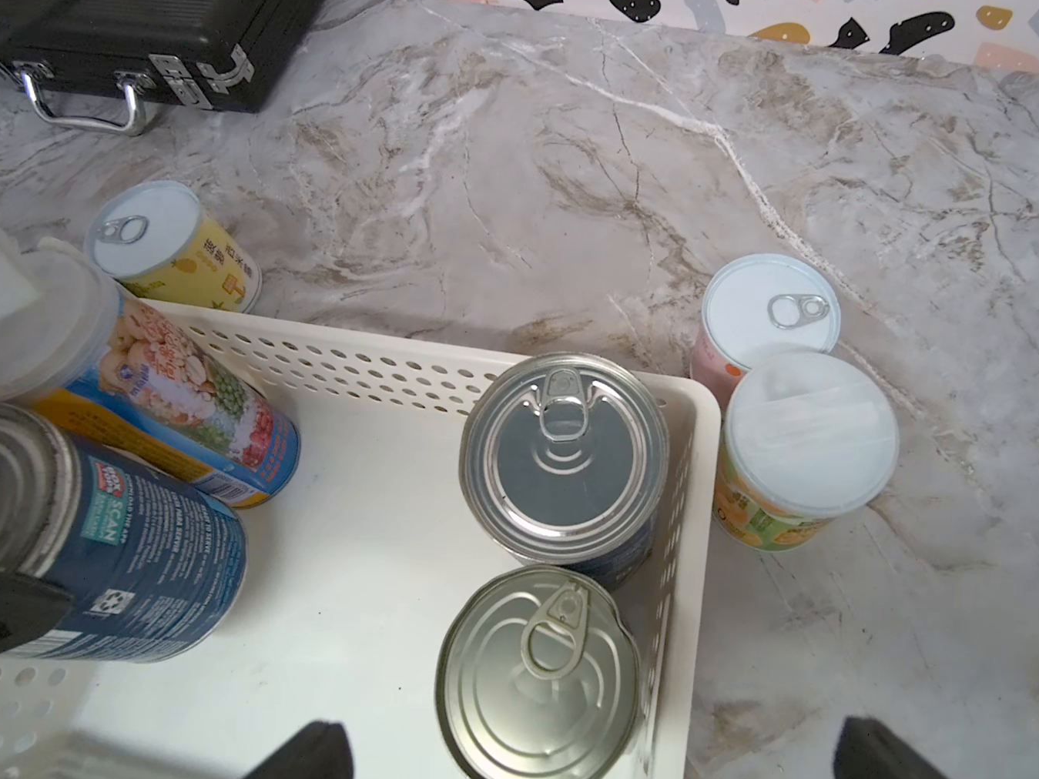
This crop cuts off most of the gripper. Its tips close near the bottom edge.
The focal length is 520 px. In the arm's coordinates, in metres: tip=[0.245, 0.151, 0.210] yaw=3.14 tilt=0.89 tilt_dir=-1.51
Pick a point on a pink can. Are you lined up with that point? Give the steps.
Pink can: pixel (770, 321)
Spot straight below the gripper: (620, 726)
Offset right in the image ≈ 0.083 m
Offset up in the image ≈ 0.185 m
Image right, in the arm's axes = (cos(yaw), sin(yaw)) = (cos(3.14), sin(3.14)) = (-1.000, 0.002)
Image up, in the arm's axes = (-sin(yaw), cos(yaw)) = (-0.002, -1.000)
Move = offset right · image right + offset up · image up = 0.083 · (-1.000, 0.002) + 0.185 · (-0.002, -1.000) = (-0.083, -0.185) m
Target = tip + move = (0.245, 0.151) + (-0.083, -0.185) = (0.162, -0.034) m
Distance to move = √((-0.083)² + (-0.185)²) = 0.203 m
Lined up (within 0.02 m)? 0.203 ≥ 0.02, so no
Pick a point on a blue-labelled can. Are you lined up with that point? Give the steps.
Blue-labelled can: pixel (69, 521)
Spot straight below the gripper: (620, 726)
Offset right in the image ≈ -0.194 m
Offset up in the image ≈ 0.061 m
Image right, in the arm's axes = (cos(yaw), sin(yaw)) = (cos(3.14), sin(3.14)) = (-1.000, 0.002)
Image up, in the arm's axes = (-sin(yaw), cos(yaw)) = (-0.002, -1.000)
Move = offset right · image right + offset up · image up = -0.194 · (-1.000, 0.002) + 0.061 · (-0.002, -1.000) = (0.194, -0.061) m
Target = tip + move = (0.245, 0.151) + (0.194, -0.061) = (0.439, 0.090) m
Distance to move = √(0.194² + (-0.061)²) = 0.203 m
Lined up (within 0.02 m)? 0.203 ≥ 0.02, so no
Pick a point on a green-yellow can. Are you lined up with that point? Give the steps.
Green-yellow can: pixel (805, 448)
Spot straight below the gripper: (620, 726)
Offset right in the image ≈ 0.083 m
Offset up in the image ≈ 0.103 m
Image right, in the arm's axes = (cos(yaw), sin(yaw)) = (cos(3.14), sin(3.14)) = (-1.000, 0.002)
Image up, in the arm's axes = (-sin(yaw), cos(yaw)) = (-0.002, -1.000)
Move = offset right · image right + offset up · image up = 0.083 · (-1.000, 0.002) + 0.103 · (-0.002, -1.000) = (-0.083, -0.103) m
Target = tip + move = (0.245, 0.151) + (-0.083, -0.103) = (0.162, 0.048) m
Distance to move = √((-0.083)² + (-0.103)²) = 0.132 m
Lined up (within 0.02 m)? 0.132 ≥ 0.02, so no
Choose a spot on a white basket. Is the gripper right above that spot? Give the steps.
White basket: pixel (701, 471)
Spot straight below the gripper: (620, 726)
Offset right in the image ≈ 0.036 m
Offset up in the image ≈ 0.094 m
Image right, in the arm's axes = (cos(yaw), sin(yaw)) = (cos(3.14), sin(3.14)) = (-1.000, 0.002)
Image up, in the arm's axes = (-sin(yaw), cos(yaw)) = (-0.002, -1.000)
Move = offset right · image right + offset up · image up = 0.036 · (-1.000, 0.002) + 0.094 · (-0.002, -1.000) = (-0.036, -0.094) m
Target = tip + move = (0.245, 0.151) + (-0.036, -0.094) = (0.209, 0.057) m
Distance to move = √((-0.036)² + (-0.094)²) = 0.101 m
Lined up (within 0.02 m)? 0.101 ≥ 0.02, so no
